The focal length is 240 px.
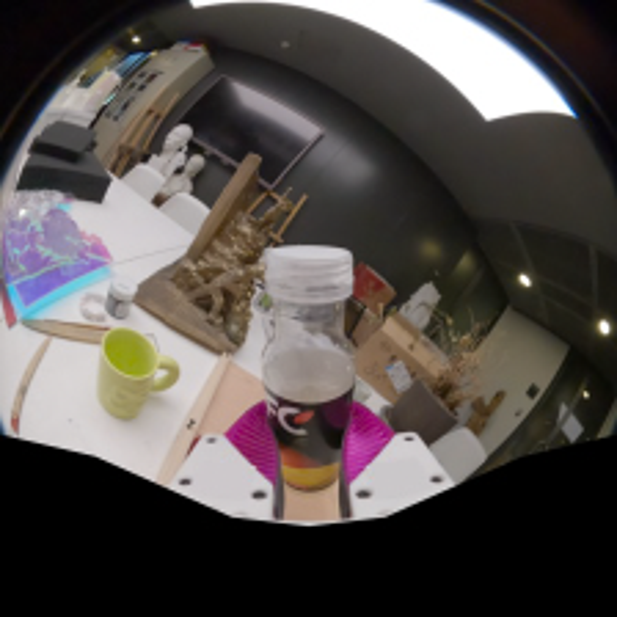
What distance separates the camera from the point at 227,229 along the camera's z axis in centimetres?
58.1

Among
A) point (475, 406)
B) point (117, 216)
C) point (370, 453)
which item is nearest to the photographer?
point (370, 453)

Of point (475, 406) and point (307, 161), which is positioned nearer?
point (307, 161)

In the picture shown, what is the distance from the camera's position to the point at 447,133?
4.638ft

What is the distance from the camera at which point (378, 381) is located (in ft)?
3.166

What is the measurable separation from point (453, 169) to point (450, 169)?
0.171 feet

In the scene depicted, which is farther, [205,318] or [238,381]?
[205,318]

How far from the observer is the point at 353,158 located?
2.181m

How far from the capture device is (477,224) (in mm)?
2428

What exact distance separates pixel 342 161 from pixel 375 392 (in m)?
2.262

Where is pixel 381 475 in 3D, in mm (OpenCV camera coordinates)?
(26, 62, 70)

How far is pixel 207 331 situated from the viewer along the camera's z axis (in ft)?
1.514

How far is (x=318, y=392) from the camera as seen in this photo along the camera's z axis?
97 millimetres

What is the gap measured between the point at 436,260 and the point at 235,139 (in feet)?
8.783

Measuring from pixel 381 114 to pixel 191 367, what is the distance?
2810 mm

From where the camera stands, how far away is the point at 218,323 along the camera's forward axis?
497mm

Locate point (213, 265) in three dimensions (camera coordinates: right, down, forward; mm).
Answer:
(-230, -99, 537)

